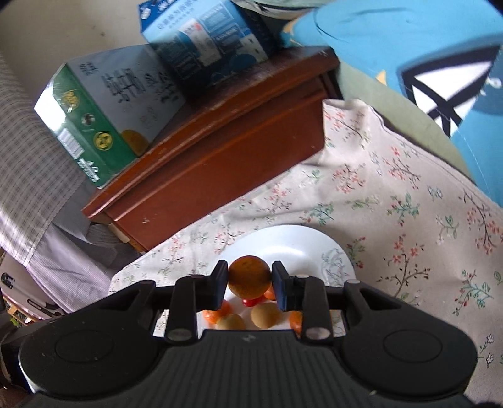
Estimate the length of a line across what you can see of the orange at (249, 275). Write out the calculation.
Actual size ≈ 2.7 cm
Endpoints: (249, 255), (249, 299)
Apparent size = 299 - 255 = 44 px
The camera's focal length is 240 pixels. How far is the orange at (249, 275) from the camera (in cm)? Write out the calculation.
Distance = focal length · actual size / apparent size = 240 · 2.7 / 44 = 14.7 cm
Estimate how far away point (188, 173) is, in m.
0.352
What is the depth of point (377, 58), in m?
0.158
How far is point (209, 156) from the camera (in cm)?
33.8
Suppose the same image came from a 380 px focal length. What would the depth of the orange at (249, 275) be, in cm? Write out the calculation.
Distance = focal length · actual size / apparent size = 380 · 2.7 / 44 = 23.3 cm
